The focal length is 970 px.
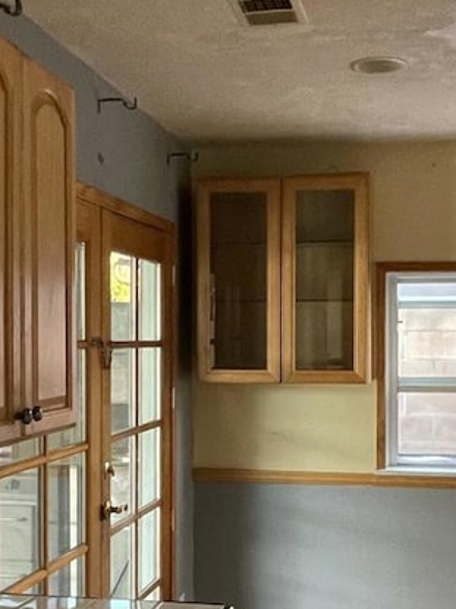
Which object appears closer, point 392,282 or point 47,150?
point 47,150

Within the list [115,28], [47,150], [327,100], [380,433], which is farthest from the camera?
[380,433]

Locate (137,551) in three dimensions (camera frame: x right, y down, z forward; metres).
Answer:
(-0.35, 0.94, 3.66)

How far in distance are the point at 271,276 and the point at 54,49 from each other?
4.94 feet

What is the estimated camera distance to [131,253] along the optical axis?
3547 mm

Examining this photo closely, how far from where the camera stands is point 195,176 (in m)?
4.35

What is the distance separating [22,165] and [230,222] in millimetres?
2251

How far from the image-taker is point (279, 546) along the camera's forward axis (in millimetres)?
4320

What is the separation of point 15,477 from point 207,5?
4.39 feet

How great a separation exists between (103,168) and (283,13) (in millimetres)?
915

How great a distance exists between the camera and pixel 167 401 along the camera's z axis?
13.1 feet

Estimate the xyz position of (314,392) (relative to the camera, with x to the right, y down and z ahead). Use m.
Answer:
(0.39, 0.39, 4.33)

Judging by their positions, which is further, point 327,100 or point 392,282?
point 392,282

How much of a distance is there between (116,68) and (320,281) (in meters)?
1.38

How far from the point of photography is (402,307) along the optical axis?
14.4ft

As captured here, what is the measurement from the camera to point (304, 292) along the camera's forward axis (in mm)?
4085

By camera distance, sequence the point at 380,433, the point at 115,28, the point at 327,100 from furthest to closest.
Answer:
the point at 380,433
the point at 327,100
the point at 115,28

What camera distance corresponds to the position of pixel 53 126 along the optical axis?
2.09 meters

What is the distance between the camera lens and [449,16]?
8.57ft

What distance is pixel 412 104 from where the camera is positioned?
3.60 metres

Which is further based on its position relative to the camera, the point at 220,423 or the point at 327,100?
the point at 220,423

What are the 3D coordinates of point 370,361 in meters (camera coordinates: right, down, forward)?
(0.59, 0.24, 4.01)

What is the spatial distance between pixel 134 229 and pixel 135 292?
0.24 meters
